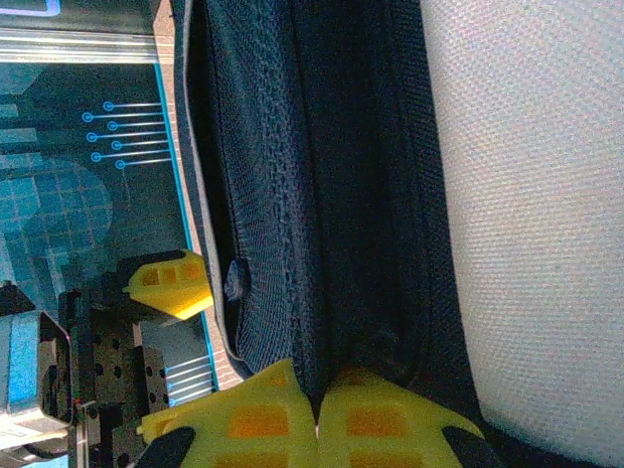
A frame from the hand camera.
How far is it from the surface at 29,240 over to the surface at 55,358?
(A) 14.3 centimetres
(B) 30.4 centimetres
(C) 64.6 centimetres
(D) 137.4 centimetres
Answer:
(C)
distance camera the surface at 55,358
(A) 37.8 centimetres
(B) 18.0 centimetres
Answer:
(B)
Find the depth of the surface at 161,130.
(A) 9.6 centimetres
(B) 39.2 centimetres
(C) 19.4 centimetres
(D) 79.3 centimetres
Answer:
(D)
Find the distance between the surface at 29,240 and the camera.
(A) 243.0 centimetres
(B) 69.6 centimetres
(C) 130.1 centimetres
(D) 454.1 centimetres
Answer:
(B)
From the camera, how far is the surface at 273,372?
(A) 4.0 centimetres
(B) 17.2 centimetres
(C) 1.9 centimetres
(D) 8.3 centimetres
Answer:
(D)
